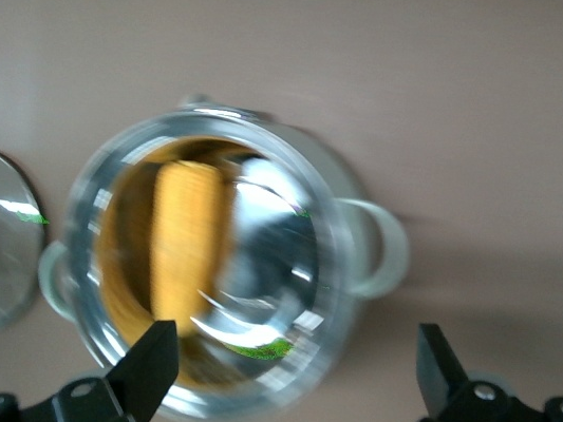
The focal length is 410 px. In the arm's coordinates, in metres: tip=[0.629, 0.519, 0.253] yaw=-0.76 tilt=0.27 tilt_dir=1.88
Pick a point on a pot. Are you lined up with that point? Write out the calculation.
Pot: at (336, 235)
Going straight down, the gripper lands at: (353, 270)
Offset right in the image ≈ -0.011 m
Offset up in the image ≈ 0.025 m
Image right, in the arm's axes = (cos(yaw), sin(yaw)) = (cos(-0.76), sin(-0.76)) = (0.725, -0.689)
Image up, in the arm's axes = (-sin(yaw), cos(yaw)) = (0.689, 0.725)
Move = offset right * image right + offset up * image up = -0.011 * (0.725, -0.689) + 0.025 * (0.689, 0.725) = (0.009, 0.026) m
New position = tip + move = (0.629, 0.519) + (0.009, 0.026) = (0.638, 0.545) m
Length of the move = sqrt(0.009^2 + 0.026^2) = 0.028 m
Lined up (within 0.02 m)? 0.028 >= 0.02, so no
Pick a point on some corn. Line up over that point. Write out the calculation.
Corn: at (184, 235)
Going straight down, the gripper lands at: (353, 270)
Offset right in the image ≈ -0.154 m
Offset up in the image ≈ 0.019 m
Image right, in the arm's axes = (cos(yaw), sin(yaw)) = (cos(-0.76), sin(-0.76)) = (0.725, -0.689)
Image up, in the arm's axes = (-sin(yaw), cos(yaw)) = (0.689, 0.725)
Move = offset right * image right + offset up * image up = -0.154 * (0.725, -0.689) + 0.019 * (0.689, 0.725) = (-0.099, 0.120) m
New position = tip + move = (0.629, 0.519) + (-0.099, 0.120) = (0.530, 0.639) m
Length of the move = sqrt((-0.099)^2 + 0.120^2) = 0.156 m
Lined up already (within 0.02 m)? 0.156 >= 0.02, so no
